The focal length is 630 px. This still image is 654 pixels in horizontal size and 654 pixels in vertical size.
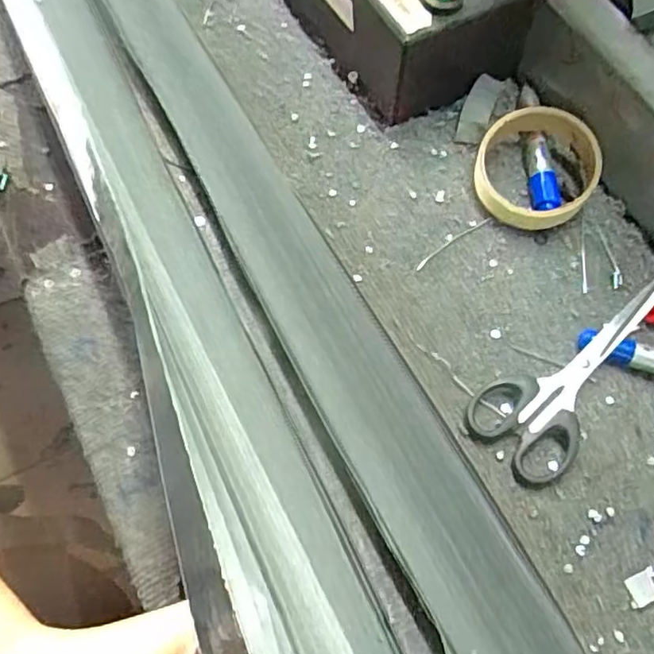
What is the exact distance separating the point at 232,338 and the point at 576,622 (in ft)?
0.860

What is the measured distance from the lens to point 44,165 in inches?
19.01

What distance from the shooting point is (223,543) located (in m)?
0.270

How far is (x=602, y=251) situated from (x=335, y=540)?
0.929ft

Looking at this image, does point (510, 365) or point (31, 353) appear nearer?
point (510, 365)

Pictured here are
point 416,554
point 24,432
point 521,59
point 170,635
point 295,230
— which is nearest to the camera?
point 170,635

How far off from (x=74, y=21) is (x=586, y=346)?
0.471 metres

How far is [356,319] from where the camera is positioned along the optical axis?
41.7 cm

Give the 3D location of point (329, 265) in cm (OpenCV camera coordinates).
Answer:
(0.2, -4.3, 44.1)

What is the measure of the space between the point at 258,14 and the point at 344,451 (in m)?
0.397

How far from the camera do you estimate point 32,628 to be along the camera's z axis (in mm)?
257

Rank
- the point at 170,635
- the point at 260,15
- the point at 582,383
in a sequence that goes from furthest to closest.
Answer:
the point at 260,15 → the point at 582,383 → the point at 170,635

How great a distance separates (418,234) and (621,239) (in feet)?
0.484

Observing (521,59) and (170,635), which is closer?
(170,635)

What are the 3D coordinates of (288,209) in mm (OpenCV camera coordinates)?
(-28, -85, 458)

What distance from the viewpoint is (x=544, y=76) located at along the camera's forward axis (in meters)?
0.514

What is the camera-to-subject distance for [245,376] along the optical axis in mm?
387

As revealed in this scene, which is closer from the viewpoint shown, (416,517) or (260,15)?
(416,517)

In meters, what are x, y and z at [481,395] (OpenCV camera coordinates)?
(0.100, 0.045, 0.408)

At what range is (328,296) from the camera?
0.422m

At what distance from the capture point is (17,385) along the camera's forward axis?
1395 mm

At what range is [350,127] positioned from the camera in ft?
1.670

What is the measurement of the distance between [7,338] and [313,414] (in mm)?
1229
